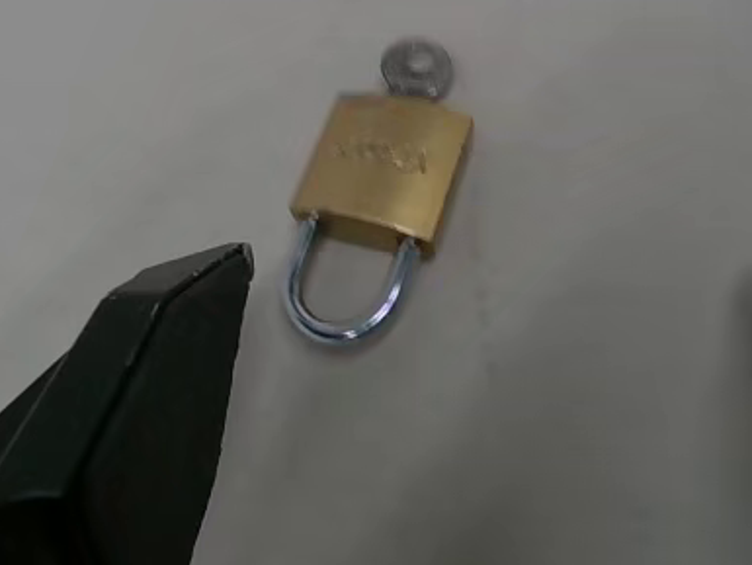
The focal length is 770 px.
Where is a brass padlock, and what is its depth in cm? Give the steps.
Position in the image: (385, 167)
Endpoints: (307, 169), (444, 214)
Apparent size = sqrt((444 - 307)**2 + (214 - 169)**2) = 144 px
True size ~ 2.3 cm
Depth = focal length * true size / apparent size = 770 * 2.3 / 144 = 12.3 cm
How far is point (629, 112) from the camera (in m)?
0.124
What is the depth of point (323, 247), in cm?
11.7
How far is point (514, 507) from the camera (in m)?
0.098
